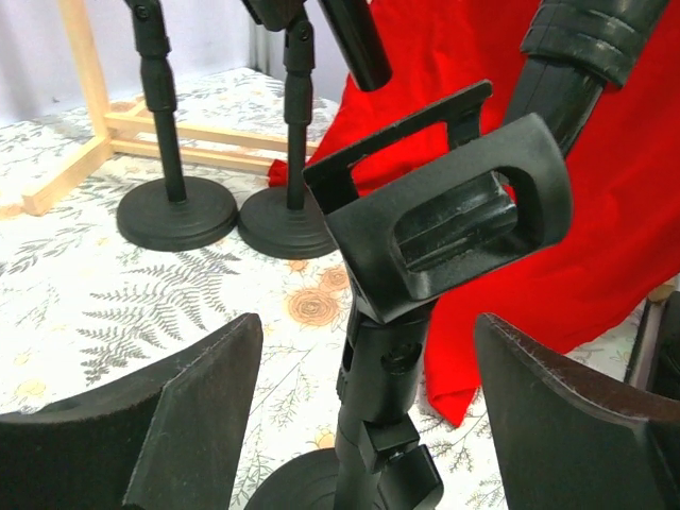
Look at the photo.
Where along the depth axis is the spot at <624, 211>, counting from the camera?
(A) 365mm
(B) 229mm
(A)
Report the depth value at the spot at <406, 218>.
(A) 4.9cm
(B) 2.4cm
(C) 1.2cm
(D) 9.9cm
(D)
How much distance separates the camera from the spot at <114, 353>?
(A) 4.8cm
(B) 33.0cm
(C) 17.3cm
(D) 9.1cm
(B)
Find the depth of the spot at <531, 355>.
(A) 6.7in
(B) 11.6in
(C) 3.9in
(C)
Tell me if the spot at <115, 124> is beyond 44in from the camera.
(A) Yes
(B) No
(B)
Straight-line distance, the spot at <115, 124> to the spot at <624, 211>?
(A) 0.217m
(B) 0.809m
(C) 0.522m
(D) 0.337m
(C)
